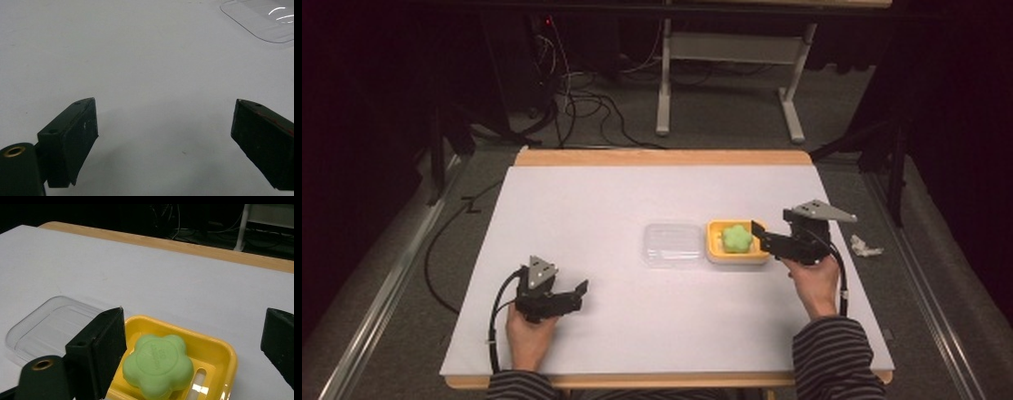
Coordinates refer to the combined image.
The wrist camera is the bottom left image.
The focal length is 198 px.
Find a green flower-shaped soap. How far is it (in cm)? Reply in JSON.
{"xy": [158, 366], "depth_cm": 17.0}
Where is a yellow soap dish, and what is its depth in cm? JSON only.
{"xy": [218, 354], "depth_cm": 20.1}
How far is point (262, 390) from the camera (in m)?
0.199
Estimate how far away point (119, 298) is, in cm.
30.2
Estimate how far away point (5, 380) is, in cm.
21.8
